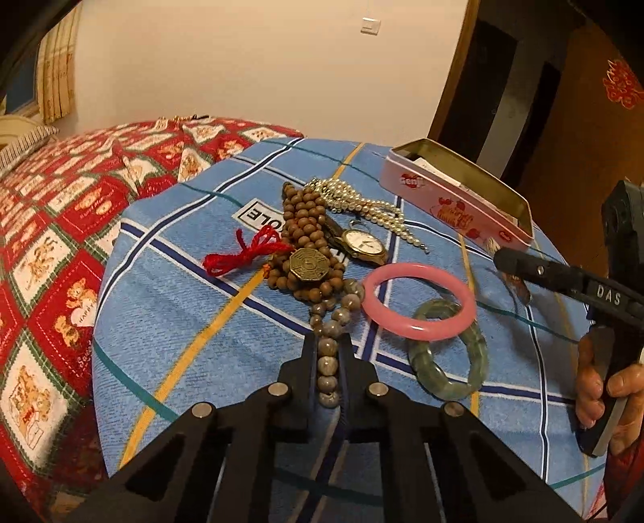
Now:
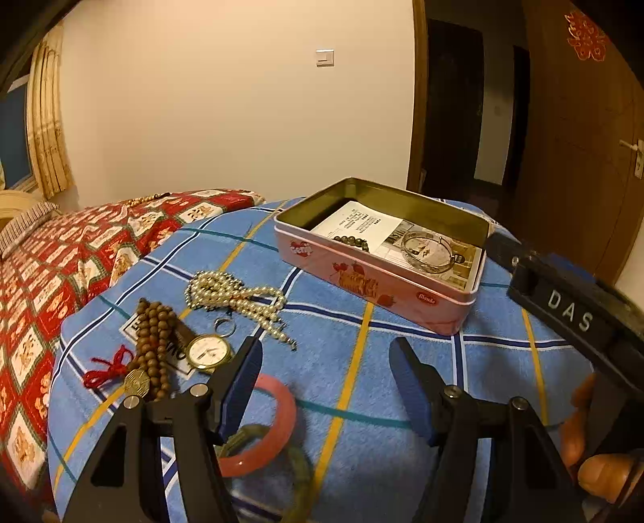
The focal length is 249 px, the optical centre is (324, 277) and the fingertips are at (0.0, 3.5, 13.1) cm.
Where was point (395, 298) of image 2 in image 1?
[481, 233]
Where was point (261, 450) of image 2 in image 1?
[459, 320]
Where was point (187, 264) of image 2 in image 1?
[291, 170]
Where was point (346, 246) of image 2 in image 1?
[454, 186]
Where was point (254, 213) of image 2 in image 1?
[340, 144]
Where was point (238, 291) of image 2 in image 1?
[365, 200]
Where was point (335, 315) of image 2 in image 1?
[443, 236]
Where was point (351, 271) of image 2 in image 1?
[454, 206]
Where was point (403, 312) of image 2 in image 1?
[484, 244]
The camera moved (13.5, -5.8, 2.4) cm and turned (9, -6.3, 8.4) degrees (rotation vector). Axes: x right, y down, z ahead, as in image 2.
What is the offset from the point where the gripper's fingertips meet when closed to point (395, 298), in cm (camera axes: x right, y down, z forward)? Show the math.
Match in image 1: (481, 233)
Lens distortion: too large to triangulate
Estimated depth ~ 19.5 cm
Right of the camera ~ 5.7 cm
Down from the camera ~ 1.7 cm
Offset = (right, down, depth) - fingertips = (5.7, 1.7, 19.5) - (0.0, 3.5, 13.1) = (5.7, -1.8, 6.4) cm
Is that point where the fingertips would close? no
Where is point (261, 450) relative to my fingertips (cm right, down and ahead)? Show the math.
Match in image 1: (459, 320)
Lens distortion: too large to triangulate
Estimated depth ~ 9.6 cm
Right of the camera ~ -3.1 cm
Down from the camera ~ 8.4 cm
Offset = (right, down, depth) - fingertips = (-3.1, 8.4, 9.6) - (0.0, 3.5, 13.1) = (-3.1, 4.9, -3.5) cm
Is that point where the fingertips would close? no
